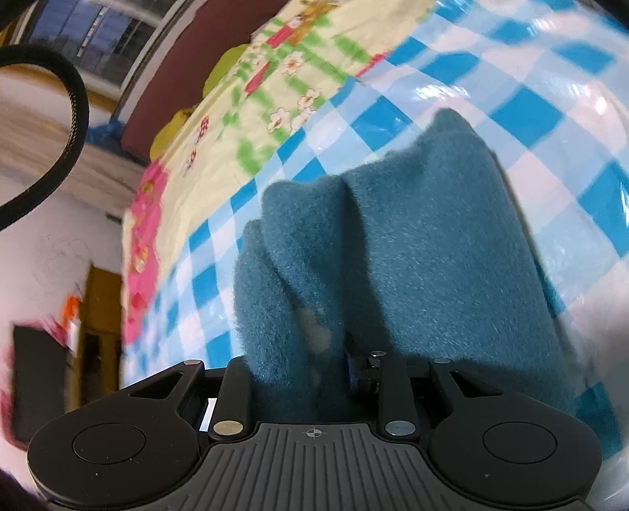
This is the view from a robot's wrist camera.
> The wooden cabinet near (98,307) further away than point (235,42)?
no
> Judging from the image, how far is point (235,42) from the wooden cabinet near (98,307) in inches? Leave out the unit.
63.4
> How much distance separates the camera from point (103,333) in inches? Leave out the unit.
41.1
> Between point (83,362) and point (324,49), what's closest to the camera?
point (324,49)
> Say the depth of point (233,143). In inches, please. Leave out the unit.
18.9
